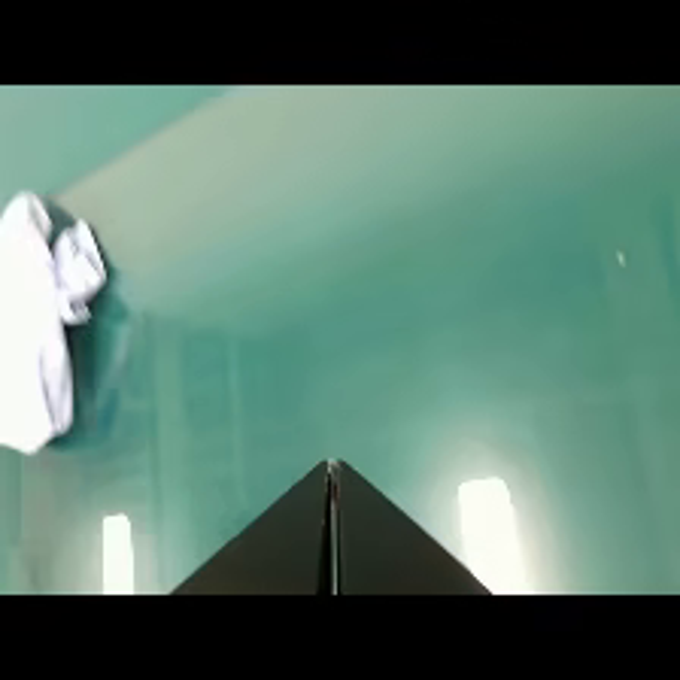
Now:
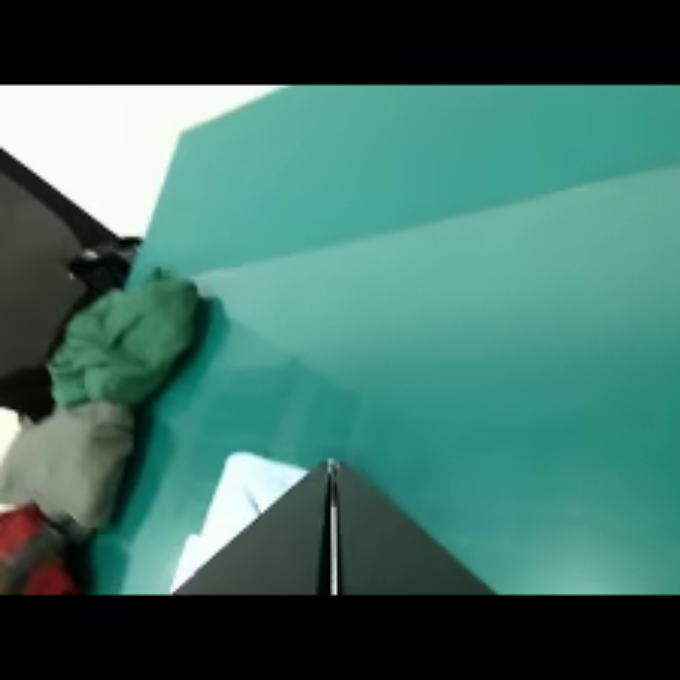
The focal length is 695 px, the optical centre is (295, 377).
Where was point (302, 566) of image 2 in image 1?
on the gripper
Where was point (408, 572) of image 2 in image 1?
on the gripper
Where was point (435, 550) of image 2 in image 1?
on the gripper
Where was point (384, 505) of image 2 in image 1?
on the gripper
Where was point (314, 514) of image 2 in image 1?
on the gripper
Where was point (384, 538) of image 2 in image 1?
on the gripper
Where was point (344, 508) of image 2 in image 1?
on the gripper
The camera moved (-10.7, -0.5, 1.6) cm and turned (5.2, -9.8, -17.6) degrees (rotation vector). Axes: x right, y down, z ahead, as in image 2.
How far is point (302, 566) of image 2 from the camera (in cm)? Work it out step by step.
Match in image 1: it moves with the camera, so can't triangulate
Estimated depth: about 11.2 cm
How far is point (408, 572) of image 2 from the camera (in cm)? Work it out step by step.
Match in image 1: it moves with the camera, so can't triangulate
Estimated depth: about 11.2 cm
